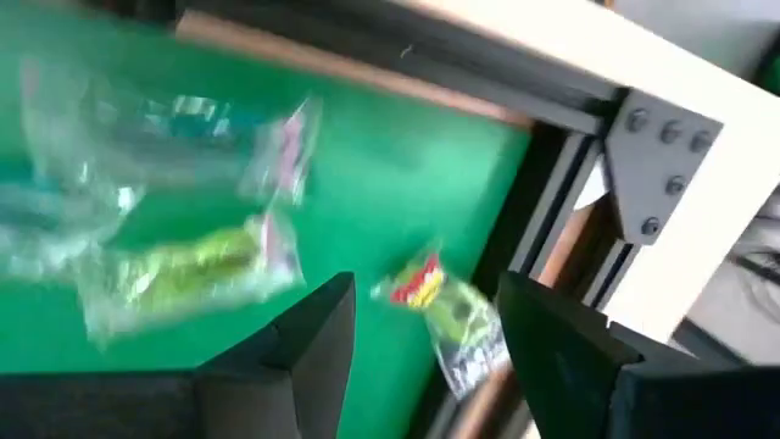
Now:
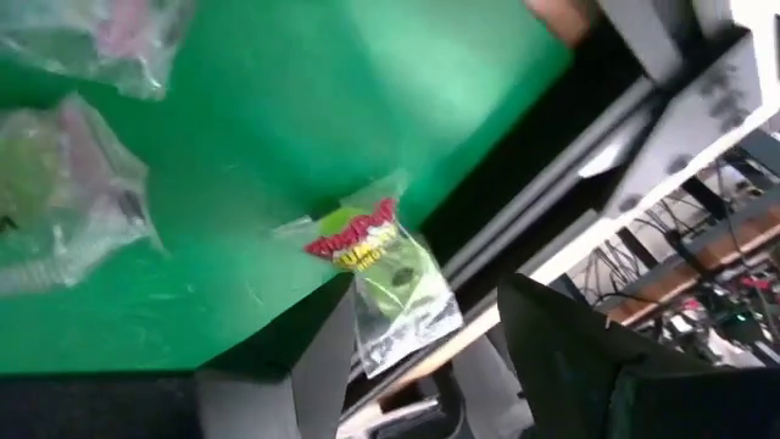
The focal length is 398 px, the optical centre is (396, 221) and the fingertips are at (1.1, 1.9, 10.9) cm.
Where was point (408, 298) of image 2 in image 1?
[466, 324]
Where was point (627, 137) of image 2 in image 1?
[599, 171]
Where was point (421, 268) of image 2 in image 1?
[471, 304]
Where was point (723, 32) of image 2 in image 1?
[615, 93]
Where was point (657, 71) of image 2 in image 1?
[589, 129]
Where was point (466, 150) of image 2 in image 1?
[482, 214]
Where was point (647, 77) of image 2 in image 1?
[581, 133]
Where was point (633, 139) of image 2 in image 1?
[604, 171]
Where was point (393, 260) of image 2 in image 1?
[448, 298]
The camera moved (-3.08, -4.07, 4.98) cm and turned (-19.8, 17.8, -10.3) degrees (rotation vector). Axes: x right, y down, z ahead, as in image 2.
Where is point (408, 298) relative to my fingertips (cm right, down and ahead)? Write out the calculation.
In image 1: (466, 324)
Lens distortion: small
Corrected for the turn = (466, 324) rotated by (19.8, -17.8, 10.3) degrees = (334, 183)
Disparity in y = 183 − 298 = -115 px
Pixels from centre = 183 − 221 = -38 px
Depth = (focal length × move down − pixels from centre × move ahead) / disparity = (398 × (-4.07) − (-38) × 4.98) / (-115) = (-1619.86 − (-189.24)) / (-115) = -1430.62 / (-115) = 12.4 cm
Right of the camera = (x − centre x) × depth / focal length = (408 − 396) × 12.4 / 398 = 0.4 cm
Down from the camera = (y − centre y) × depth / focal length = (298 − 221) × 12.4 / 398 = 2.4 cm
From the fingertips = (right, down, depth) − fingertips = (0.4, 2.4, 12.4) − (1.1, 1.9, 10.9) = (-0.7, 0.5, 1.5) cm
Between the fingers? maybe
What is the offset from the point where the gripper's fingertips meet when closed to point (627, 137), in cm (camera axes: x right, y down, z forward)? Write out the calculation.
In image 1: (599, 171)
Lens distortion: small
Corrected for the turn = (599, 171) rotated by (19.8, -17.8, 10.3) degrees = (489, 60)
Disparity in x = 489 − 627 = -138 px
Pixels from centre = 489 − 396 = 93 px
Depth = (focal length × move right − pixels from centre × move ahead) / disparity = (398 × (-3.08) − 93 × 4.98) / (-138) = (-1225.84 − 463.14) / (-138) = -1688.98 / (-138) = 12.2 cm
Right of the camera = (x − centre x) × depth / focal length = (627 − 396) × 12.2 / 398 = 7.1 cm
Down from the camera = (y − centre y) × depth / focal length = (137 − 221) × 12.2 / 398 = -2.6 cm
From the fingertips = (right, down, depth) − fingertips = (7.1, -2.6, 12.2) − (1.1, 1.9, 10.9) = (6.0, -4.5, 1.3) cm
Between the fingers? no
